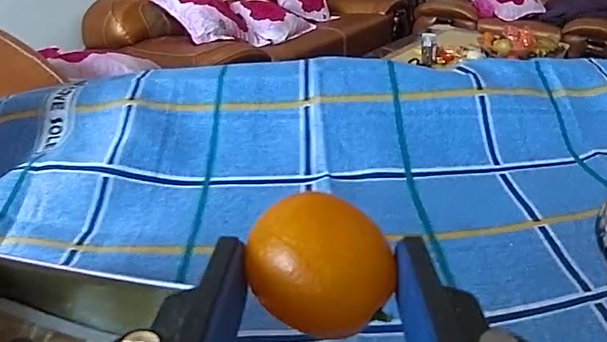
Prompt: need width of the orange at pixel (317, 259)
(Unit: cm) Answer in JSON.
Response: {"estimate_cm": 3.6}

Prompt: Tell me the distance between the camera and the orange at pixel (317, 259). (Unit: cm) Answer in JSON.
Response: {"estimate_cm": 10.9}

